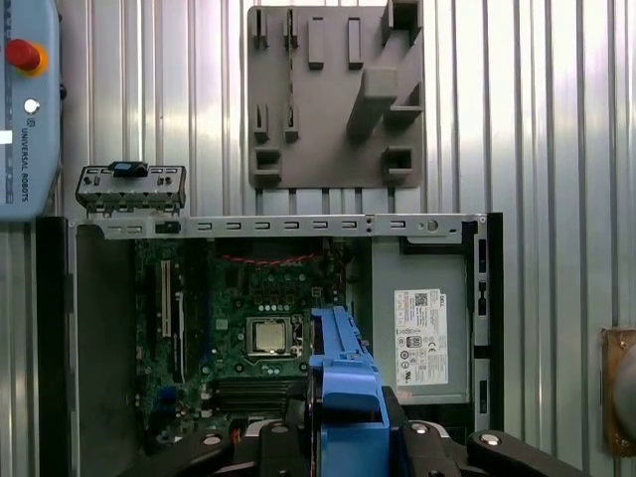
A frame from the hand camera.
depth of point (321, 198)
In m, please. -> That's 0.471 meters.
Say the depth of point (461, 257). In m, please. -> Around 0.317 meters.
i need the depth for point (120, 85)
In m, please. -> Somewhere near 0.467 meters.
What depth would a depth sensor at the camera report for point (291, 380) (m)? -> Approximately 0.451 meters.
At what distance from the camera does point (257, 389) appear (m)? -> The camera is 0.451 meters from point (257, 389).
Is the separation between point (600, 82) and the camera under 0.7 meters? Return a boolean. -> True
Depth to point (509, 27), please. In m, please. -> It's about 0.480 meters away.
